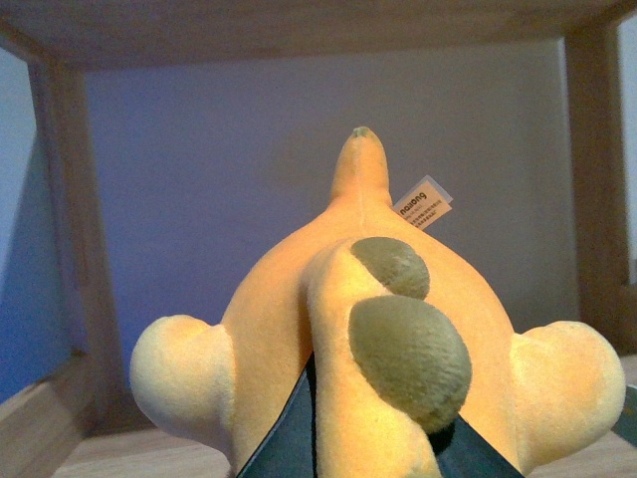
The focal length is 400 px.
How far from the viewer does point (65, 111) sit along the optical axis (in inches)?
16.72

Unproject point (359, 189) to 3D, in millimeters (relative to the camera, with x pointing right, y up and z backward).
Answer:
(20, 25, -188)

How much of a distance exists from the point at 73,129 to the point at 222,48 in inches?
7.44

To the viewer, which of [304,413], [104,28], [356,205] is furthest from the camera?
[104,28]

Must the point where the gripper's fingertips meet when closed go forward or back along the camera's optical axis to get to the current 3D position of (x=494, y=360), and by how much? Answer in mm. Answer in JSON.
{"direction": "forward", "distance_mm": 28}

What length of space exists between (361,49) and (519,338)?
422mm

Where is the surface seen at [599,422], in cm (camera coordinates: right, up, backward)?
(9.1, -5.8, -12.7)

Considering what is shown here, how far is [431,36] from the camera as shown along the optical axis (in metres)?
0.456

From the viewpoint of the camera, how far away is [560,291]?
0.546m

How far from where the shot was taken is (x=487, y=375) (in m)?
0.123

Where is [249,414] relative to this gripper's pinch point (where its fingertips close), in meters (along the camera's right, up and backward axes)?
(-0.028, -0.028, -0.015)

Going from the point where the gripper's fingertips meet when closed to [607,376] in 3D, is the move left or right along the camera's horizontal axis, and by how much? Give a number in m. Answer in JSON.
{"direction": "right", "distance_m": 0.091}

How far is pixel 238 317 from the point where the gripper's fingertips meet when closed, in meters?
0.050

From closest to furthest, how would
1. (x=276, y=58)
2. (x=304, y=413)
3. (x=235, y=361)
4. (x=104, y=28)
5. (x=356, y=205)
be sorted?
(x=304, y=413), (x=235, y=361), (x=356, y=205), (x=104, y=28), (x=276, y=58)

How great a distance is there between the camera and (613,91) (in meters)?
0.448

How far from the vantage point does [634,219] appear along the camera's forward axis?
45.8 centimetres

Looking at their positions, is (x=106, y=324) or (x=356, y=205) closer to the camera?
(x=356, y=205)

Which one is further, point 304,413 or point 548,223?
point 548,223

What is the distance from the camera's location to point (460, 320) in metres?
0.128

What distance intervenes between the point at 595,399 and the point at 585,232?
1.537 feet

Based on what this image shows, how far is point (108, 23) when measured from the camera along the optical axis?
359 millimetres

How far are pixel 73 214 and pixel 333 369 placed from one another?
1.474 feet

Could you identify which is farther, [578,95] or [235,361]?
[578,95]

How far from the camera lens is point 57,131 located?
1.337ft

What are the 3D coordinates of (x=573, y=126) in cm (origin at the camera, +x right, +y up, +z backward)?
(33.0, 15.0, -50.6)

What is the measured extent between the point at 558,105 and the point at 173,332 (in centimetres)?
56.9

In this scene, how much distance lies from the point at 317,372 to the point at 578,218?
0.567 meters
